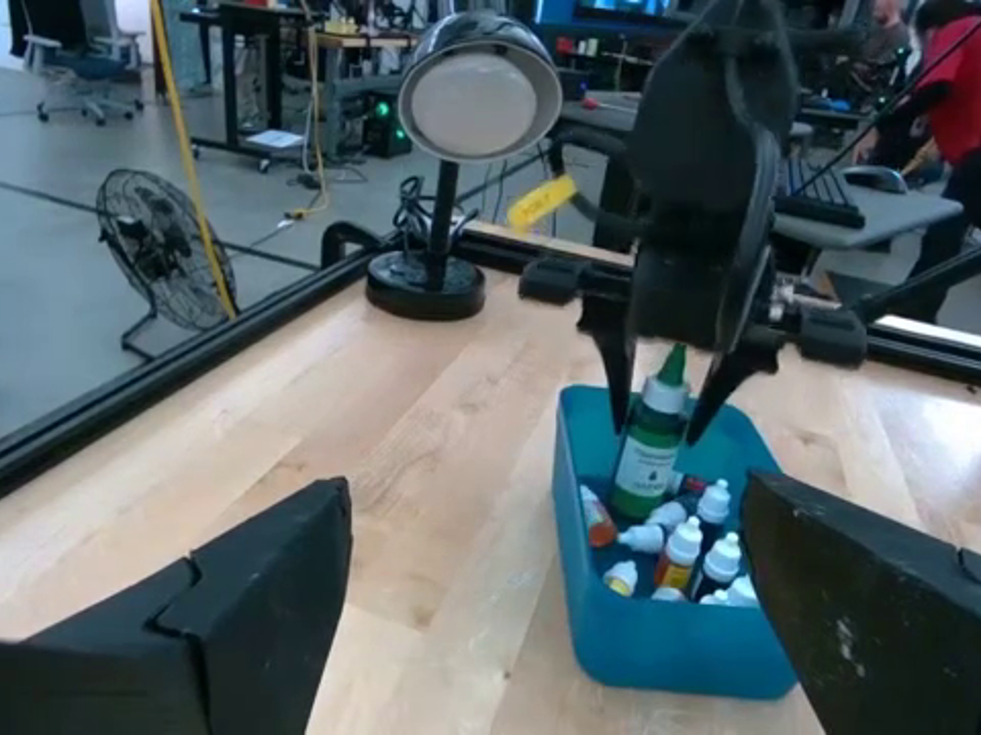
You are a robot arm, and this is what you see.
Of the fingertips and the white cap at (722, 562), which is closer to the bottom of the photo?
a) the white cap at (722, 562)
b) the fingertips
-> a
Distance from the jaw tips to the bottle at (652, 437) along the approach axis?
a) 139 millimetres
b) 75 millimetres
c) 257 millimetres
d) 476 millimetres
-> c
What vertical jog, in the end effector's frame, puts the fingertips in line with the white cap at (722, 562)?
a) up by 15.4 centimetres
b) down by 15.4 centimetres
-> b
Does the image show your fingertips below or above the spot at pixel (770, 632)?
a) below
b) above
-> b
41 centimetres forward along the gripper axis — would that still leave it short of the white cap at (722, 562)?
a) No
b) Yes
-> a
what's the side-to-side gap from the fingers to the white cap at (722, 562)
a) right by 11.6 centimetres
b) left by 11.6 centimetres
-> a
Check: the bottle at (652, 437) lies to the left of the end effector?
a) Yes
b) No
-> b
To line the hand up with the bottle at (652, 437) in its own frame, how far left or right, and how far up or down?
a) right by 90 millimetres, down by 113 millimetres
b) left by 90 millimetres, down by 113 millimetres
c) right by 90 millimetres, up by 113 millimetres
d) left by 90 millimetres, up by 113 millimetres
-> a
